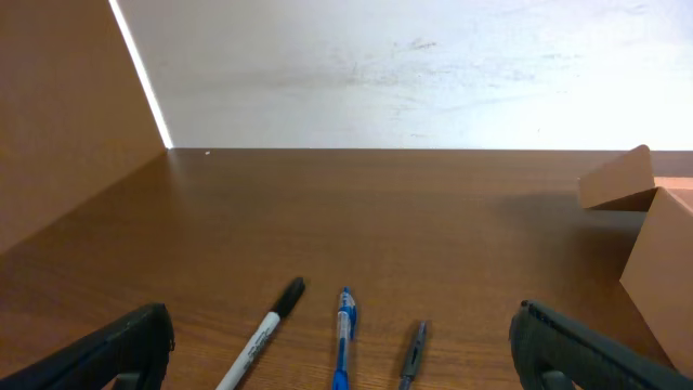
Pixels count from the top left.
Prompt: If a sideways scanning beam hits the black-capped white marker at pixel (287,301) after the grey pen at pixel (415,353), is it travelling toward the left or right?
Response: left

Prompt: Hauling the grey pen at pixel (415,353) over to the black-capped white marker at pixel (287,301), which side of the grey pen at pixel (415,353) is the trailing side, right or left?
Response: right

